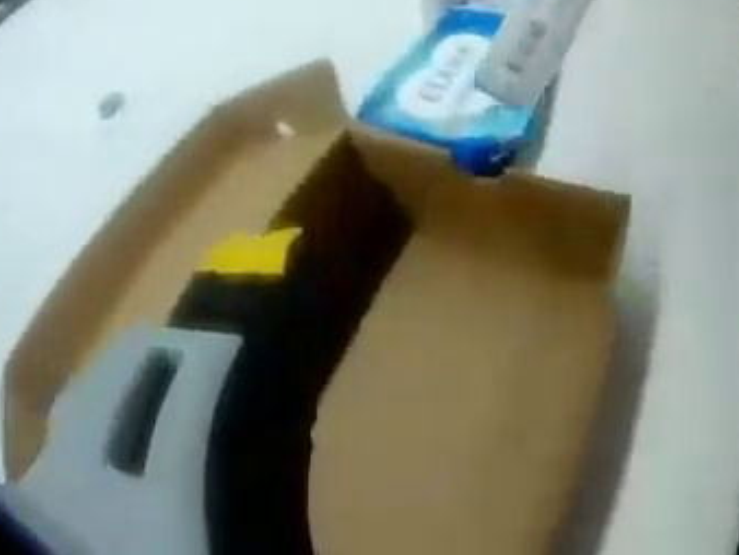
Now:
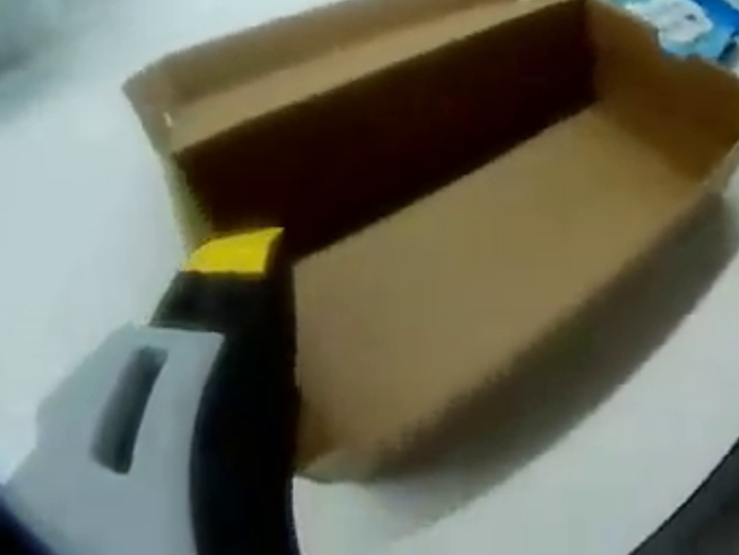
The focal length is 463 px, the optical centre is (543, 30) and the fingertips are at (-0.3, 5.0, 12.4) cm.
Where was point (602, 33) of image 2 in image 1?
[387, 172]
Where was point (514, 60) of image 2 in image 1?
[309, 236]
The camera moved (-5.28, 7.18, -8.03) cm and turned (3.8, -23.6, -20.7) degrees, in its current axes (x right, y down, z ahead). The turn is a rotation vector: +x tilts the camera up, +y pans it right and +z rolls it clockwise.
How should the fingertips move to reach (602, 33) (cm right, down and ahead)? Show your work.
Match in image 1: (387, 172)
Lens distortion: large, but it mostly cancels out here
Without the rotation = (387, 172) rotated by (-3.8, 23.6, 20.7) degrees = (535, 167)
Shift in y = 167 - 33 = 134 px
Pixels from centre = 167 - 30 = 137 px
Depth = (focal length · move down - pixels from centre · move ahead) / shift = (463 · 7.18 - 137 · (-8.03)) / 134 = (3324.34 - (-1100.11)) / 134 = 4424.45 / 134 = 33.0 cm
Right of the camera = (x - centre x) · depth / focal length = (602 - 543) · 33.0 / 463 = 4.2 cm
Down from the camera = (y - centre y) · depth / focal length = (33 - 30) · 33.0 / 463 = 0.2 cm
Offset = (right, down, depth) - fingertips = (4.2, 0.2, 33.0) - (-0.3, 5.0, 12.4) = (4.5, -4.8, 20.6) cm
Between the fingers? no
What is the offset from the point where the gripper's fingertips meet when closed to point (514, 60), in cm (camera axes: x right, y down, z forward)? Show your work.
Match in image 1: (309, 236)
Lens distortion: too large to triangulate
Estimated depth ≈ 30.3 cm
Right of the camera = (x - centre x) · depth / focal length = (514 - 543) · 30.3 / 463 = -1.9 cm
Down from the camera = (y - centre y) · depth / focal length = (60 - 30) · 30.3 / 463 = 2.0 cm
Offset = (right, down, depth) - fingertips = (-1.9, 2.0, 30.3) - (-0.3, 5.0, 12.4) = (-1.6, -3.0, 17.9) cm
Between the fingers? no
